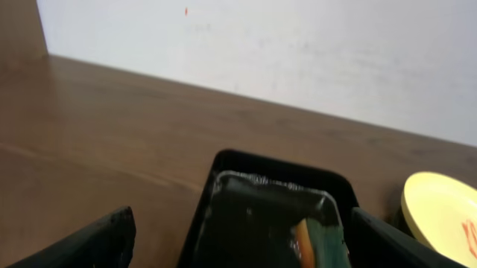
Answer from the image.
Sideways move to line up with the yellow plate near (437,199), please.
Options: 30 cm right | 30 cm left
30 cm right
how far ahead of the gripper tips is the yellow plate along its axis
Options: 34 cm | 21 cm | 55 cm
21 cm
